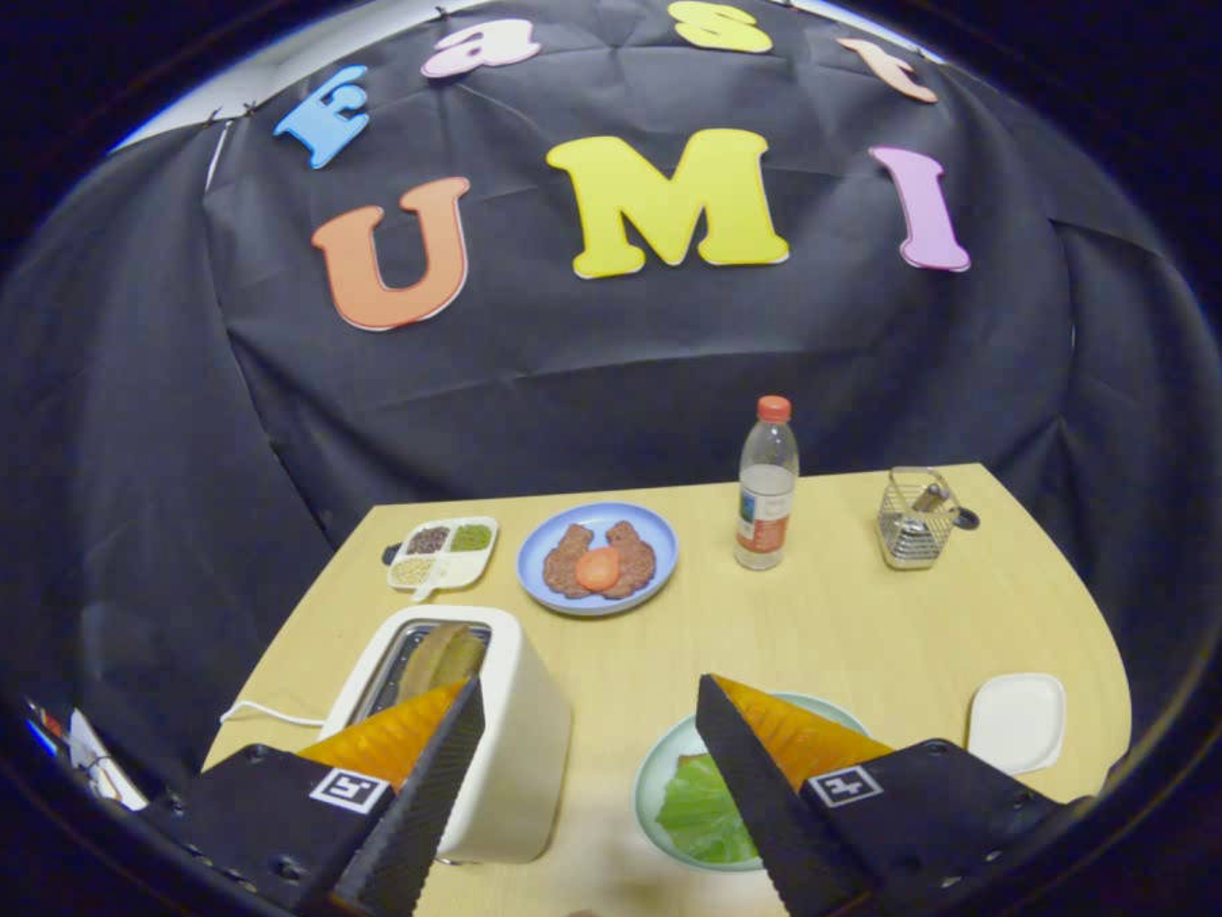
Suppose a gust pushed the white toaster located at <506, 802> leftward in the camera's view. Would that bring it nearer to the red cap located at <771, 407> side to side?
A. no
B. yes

A. no

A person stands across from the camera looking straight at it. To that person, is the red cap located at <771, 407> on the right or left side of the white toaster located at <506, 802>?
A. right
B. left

B. left

